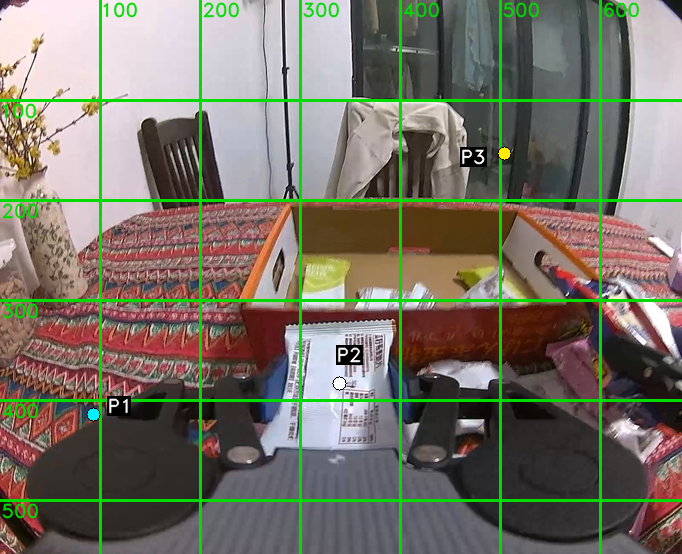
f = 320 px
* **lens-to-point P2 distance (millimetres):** 139
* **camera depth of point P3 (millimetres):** 1944
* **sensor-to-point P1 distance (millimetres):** 191
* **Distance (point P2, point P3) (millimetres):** 2389
